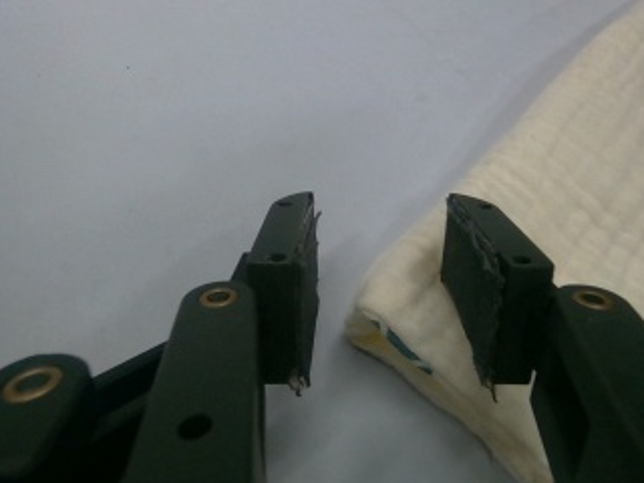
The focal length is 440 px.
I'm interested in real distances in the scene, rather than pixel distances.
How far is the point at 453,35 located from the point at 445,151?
65 mm

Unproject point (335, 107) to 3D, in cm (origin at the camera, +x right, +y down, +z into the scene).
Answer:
(0.5, -4.7, 15.4)

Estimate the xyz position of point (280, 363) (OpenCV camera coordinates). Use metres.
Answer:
(-0.007, 0.022, 0.080)

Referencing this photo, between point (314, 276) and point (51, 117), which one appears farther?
point (51, 117)

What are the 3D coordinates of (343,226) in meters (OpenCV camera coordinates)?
(0.007, -0.004, 0.130)

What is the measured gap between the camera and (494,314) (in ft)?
0.252

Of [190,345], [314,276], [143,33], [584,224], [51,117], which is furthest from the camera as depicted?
[143,33]

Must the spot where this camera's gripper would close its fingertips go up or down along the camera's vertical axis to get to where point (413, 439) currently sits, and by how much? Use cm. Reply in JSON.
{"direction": "down", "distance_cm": 4.4}

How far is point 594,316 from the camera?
2.56 inches

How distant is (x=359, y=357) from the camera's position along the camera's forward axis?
0.360 feet

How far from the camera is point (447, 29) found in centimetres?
18.0

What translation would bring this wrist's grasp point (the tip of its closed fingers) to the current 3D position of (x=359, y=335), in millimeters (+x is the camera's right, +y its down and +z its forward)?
(-9, 21, -6)

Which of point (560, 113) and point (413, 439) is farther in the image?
point (560, 113)

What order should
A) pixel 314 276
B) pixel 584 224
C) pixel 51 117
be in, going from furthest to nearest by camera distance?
pixel 51 117
pixel 584 224
pixel 314 276

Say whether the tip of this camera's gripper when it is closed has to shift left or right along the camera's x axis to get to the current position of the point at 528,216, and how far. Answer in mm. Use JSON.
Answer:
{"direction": "right", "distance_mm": 39}

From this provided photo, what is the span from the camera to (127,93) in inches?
5.91

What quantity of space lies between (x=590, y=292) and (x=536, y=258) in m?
0.010

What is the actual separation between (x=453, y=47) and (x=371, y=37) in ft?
0.112

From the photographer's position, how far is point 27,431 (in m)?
0.051

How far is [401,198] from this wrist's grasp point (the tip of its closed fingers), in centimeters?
3.1

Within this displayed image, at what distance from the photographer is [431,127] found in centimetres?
15.2

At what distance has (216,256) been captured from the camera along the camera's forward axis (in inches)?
4.79

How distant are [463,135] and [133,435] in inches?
5.26

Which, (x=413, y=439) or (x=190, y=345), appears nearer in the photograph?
(x=190, y=345)

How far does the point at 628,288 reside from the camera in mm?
108

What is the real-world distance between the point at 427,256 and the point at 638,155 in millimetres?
98
